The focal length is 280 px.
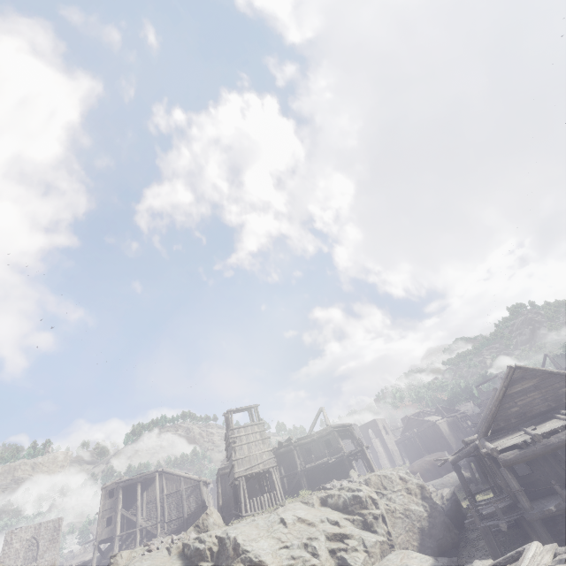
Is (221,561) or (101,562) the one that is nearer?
(221,561)

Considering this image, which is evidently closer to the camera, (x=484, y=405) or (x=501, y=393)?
(x=501, y=393)

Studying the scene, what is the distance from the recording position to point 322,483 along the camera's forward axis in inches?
1180

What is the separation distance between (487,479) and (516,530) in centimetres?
850

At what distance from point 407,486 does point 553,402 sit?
1154 centimetres

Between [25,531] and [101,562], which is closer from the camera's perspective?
[101,562]

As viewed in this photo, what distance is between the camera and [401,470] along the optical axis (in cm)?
2944

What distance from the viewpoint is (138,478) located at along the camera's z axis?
36.9m

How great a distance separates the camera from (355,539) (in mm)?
16250

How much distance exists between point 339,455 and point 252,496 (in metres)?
10.7

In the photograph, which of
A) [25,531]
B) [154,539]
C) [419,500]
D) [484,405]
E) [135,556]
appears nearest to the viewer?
[135,556]

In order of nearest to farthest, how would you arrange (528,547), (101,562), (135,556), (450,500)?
(528,547), (135,556), (450,500), (101,562)

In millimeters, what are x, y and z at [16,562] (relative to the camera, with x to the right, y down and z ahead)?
(-34125, 35823, 36219)

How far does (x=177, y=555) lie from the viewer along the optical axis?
50.8 feet

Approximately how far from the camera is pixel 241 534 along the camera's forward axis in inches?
588

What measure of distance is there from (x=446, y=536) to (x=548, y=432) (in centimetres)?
1131

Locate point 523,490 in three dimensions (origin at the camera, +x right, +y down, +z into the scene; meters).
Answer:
(13.20, 11.36, 15.50)

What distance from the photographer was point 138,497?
117ft

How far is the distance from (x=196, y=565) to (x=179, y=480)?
28.8m

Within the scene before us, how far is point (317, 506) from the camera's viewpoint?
19.3 metres

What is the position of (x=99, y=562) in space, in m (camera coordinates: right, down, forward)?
(-21.20, 32.23, 32.69)

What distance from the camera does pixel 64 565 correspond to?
69500 millimetres

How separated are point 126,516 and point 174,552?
2661 centimetres
